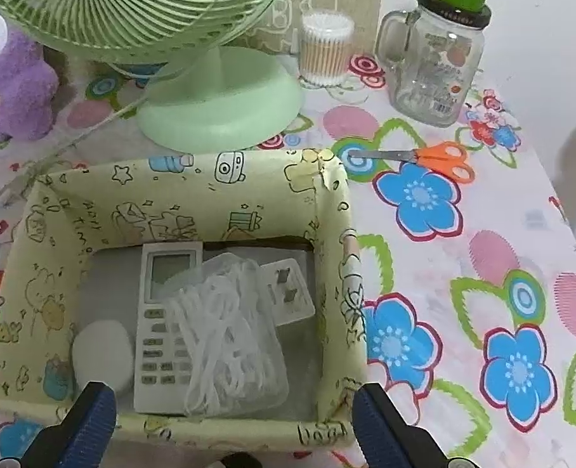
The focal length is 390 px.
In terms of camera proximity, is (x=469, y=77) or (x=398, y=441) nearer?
(x=398, y=441)

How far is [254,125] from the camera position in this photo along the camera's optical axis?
1.199 ft

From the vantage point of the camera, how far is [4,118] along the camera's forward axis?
1.107ft

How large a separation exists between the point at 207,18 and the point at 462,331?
282 millimetres

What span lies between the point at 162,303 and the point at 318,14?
34.2cm

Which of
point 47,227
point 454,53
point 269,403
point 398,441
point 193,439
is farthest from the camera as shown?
point 454,53

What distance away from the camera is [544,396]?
246 mm

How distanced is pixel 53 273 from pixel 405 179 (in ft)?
0.986

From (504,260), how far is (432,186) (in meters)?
0.094

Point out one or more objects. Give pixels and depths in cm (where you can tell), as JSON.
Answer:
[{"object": "white remote", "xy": [159, 326], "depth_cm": 23.8}, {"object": "bagged white cable", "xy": [230, 336]}, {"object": "round white case", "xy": [103, 352], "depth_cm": 23.0}, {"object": "pale yellow patterned box", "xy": [173, 428], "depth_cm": 14.4}]

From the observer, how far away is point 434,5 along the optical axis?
0.289 metres

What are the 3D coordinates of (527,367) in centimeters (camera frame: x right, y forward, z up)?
(19.7, 25.8, -9.7)

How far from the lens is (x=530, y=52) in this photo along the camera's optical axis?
0.459 m

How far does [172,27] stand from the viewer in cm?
21.6

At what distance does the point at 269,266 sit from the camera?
238 mm

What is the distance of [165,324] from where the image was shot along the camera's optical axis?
0.238m

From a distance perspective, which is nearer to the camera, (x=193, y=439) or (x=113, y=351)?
(x=193, y=439)

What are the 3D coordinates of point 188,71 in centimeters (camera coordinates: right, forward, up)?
(-9.0, 34.8, 16.0)
